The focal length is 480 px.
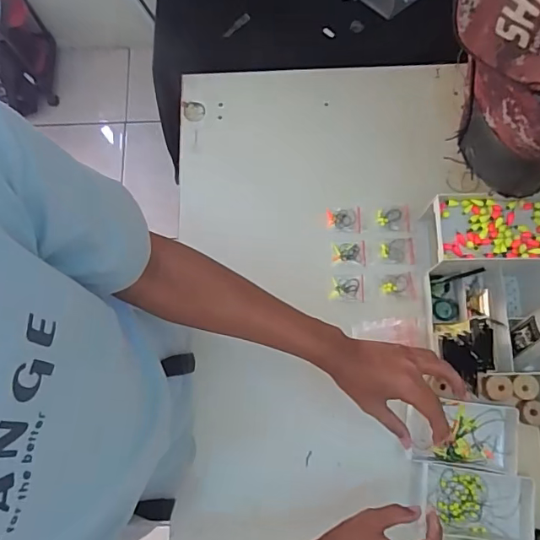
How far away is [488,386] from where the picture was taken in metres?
0.637

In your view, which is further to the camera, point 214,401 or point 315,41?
point 315,41

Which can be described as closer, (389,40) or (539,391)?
(539,391)

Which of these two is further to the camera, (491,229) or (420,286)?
(420,286)

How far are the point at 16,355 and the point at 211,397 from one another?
42.9cm

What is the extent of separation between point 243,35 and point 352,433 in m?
0.632

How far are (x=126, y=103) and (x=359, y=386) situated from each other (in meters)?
1.306

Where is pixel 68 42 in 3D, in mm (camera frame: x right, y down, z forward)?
(-622, -703, 1471)

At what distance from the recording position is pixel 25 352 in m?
0.272

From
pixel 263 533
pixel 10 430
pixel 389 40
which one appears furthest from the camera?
pixel 389 40

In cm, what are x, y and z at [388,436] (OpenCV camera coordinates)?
(15.8, 22.2, 63.3)

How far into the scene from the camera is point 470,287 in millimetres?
679

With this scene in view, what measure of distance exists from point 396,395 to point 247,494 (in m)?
0.275

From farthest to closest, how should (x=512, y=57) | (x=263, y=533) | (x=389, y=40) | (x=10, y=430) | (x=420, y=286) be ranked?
(x=389, y=40)
(x=420, y=286)
(x=263, y=533)
(x=512, y=57)
(x=10, y=430)

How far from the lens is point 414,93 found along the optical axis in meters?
0.761

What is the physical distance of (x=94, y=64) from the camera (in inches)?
58.71

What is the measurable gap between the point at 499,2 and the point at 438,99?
1.173 feet

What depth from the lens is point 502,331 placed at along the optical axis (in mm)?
610

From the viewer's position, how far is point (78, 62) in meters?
1.493

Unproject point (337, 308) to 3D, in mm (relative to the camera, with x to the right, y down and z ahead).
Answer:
(96, 55, 679)

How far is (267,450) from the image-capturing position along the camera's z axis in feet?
2.135

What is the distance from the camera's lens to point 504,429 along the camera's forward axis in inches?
24.95

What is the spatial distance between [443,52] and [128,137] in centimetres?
107.8
